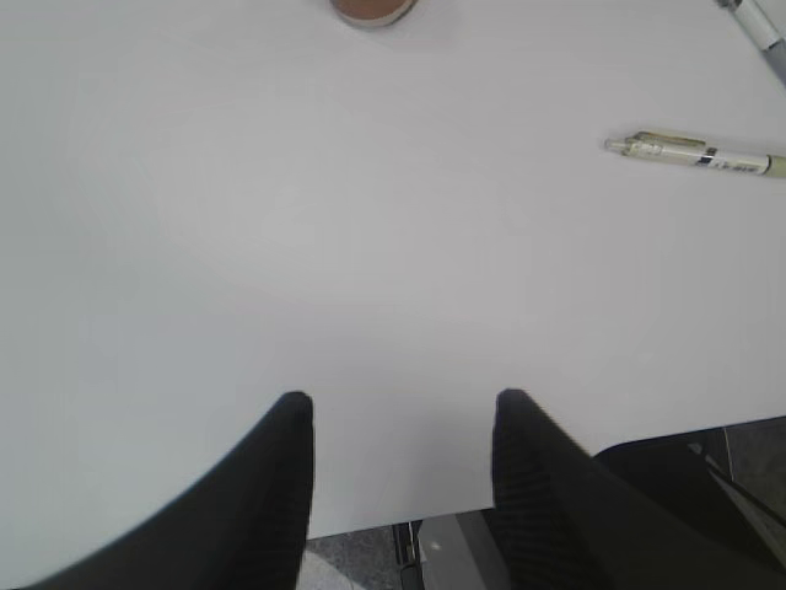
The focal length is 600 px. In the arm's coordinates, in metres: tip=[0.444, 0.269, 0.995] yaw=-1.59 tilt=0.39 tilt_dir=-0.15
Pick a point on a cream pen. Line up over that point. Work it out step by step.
Cream pen: pixel (700, 155)
Spot straight below the gripper: (378, 339)
Gap right in the image ~ 0.185 m
Gap up in the image ~ 0.108 m
Image right, in the arm's axes = (cos(yaw), sin(yaw)) = (cos(-1.59), sin(-1.59)) = (-0.019, -1.000)
Image up, in the arm's axes = (-sin(yaw), cos(yaw)) = (1.000, -0.019)
Move = gap right * image right + gap up * image up = 0.185 * (-0.019, -1.000) + 0.108 * (1.000, -0.019) = (0.104, -0.187) m
Target = tip + move = (0.444, 0.269) + (0.104, -0.187) = (0.548, 0.082) m
Length of the move = sqrt(0.104**2 + (-0.187)**2) = 0.214 m
Lined up before moving (within 0.02 m)? 0.214 >= 0.02, so no
